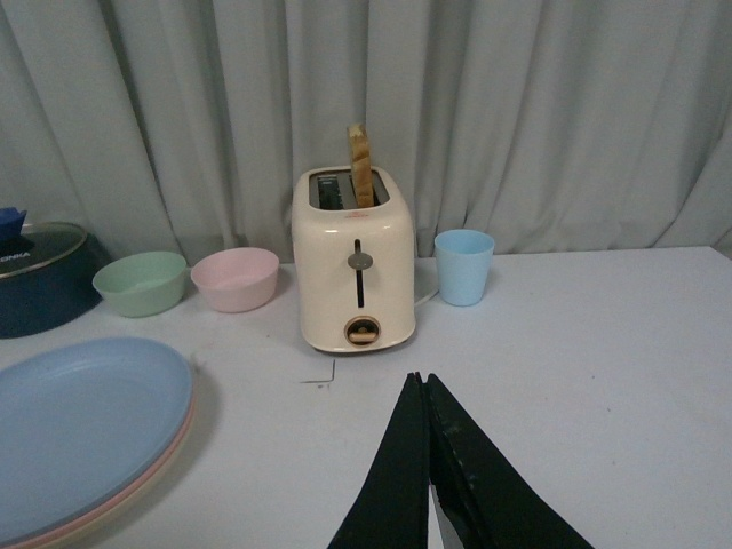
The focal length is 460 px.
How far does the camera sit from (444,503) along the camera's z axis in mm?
79

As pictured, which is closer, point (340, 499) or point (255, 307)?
point (340, 499)

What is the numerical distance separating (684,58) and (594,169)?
0.540ft

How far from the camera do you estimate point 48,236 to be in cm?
61.8

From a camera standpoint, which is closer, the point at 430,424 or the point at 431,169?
the point at 430,424

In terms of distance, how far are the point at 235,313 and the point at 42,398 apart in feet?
0.747

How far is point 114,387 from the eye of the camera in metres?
0.478

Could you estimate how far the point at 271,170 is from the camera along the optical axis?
0.621 metres

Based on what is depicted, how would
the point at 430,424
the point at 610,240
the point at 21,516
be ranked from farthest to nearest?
the point at 610,240
the point at 21,516
the point at 430,424

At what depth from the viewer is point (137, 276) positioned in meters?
0.667

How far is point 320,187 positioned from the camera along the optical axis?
0.562 metres

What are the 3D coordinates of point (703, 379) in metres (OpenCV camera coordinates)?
(0.358, 0.105, 0.479)

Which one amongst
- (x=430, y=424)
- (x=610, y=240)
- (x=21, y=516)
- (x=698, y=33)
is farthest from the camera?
(x=610, y=240)

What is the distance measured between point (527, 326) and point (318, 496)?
13.15 inches

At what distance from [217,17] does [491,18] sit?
313 millimetres

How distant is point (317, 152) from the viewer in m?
0.616

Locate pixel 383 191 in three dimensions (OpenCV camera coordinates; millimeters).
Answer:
(20, -103, 530)

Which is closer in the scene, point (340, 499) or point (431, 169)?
point (340, 499)

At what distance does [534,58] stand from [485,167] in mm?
145

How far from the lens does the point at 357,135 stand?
0.489 m

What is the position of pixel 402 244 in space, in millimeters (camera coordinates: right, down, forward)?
(36, -37, 465)

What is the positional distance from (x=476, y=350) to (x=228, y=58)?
0.451 metres

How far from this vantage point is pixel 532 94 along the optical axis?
0.587 m
